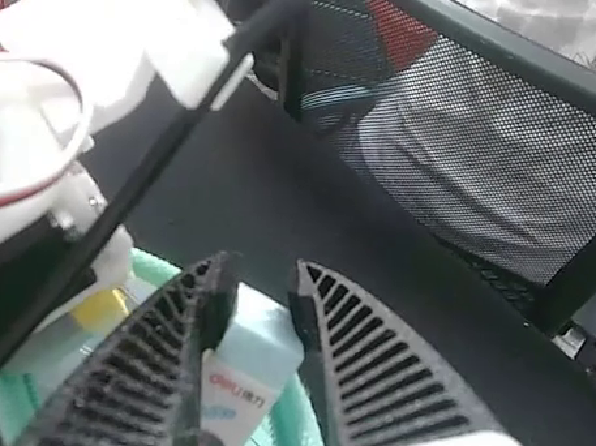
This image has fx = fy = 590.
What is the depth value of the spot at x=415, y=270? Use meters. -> 0.452 m
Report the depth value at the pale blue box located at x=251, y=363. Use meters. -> 0.121 m
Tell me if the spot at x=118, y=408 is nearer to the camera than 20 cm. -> Yes
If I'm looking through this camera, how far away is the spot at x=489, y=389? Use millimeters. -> 390 mm
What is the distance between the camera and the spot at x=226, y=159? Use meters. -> 0.479 m
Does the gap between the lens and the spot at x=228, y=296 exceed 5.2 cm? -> Yes
